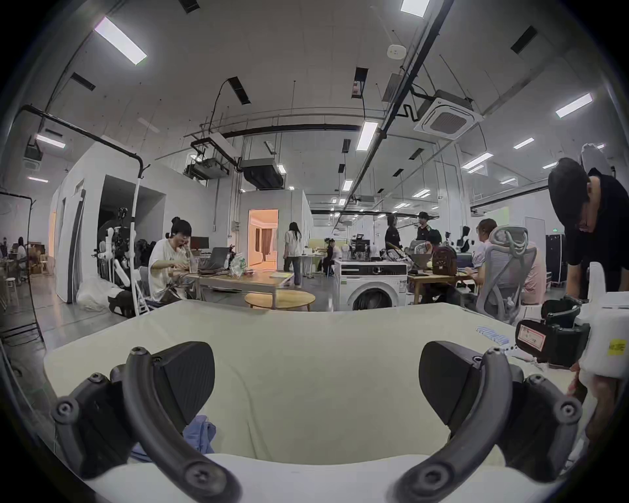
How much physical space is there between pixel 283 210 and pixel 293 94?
12.415ft

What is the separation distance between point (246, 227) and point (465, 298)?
6.406 m

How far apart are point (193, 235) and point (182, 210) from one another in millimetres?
819

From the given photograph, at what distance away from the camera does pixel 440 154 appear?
4.908 metres

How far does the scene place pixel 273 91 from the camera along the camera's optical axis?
12.251 feet

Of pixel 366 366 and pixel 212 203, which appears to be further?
pixel 212 203

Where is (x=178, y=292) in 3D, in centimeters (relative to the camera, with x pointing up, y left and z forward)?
(-35.1, 118.7, 132.8)

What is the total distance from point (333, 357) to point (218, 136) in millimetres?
4477

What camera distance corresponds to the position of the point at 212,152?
187.45 inches

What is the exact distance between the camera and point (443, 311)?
98.8cm

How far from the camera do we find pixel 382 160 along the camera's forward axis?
7.384 m

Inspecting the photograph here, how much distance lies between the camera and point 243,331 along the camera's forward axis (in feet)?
2.532

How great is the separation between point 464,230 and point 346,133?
5088 mm

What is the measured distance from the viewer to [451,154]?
16.696 feet

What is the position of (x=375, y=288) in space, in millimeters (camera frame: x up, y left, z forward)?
(-294, -499, 1460)

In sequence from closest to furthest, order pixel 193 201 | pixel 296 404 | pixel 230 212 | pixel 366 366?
1. pixel 296 404
2. pixel 366 366
3. pixel 193 201
4. pixel 230 212

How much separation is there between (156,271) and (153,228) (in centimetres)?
369.8

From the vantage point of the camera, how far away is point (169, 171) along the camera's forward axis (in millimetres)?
3668

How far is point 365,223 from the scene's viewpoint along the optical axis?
7.710m

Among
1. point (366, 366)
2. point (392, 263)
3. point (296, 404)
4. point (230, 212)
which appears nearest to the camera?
point (296, 404)

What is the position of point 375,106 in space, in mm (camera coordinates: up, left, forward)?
(4284, -1779, 4213)

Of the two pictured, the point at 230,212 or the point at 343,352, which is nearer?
the point at 343,352
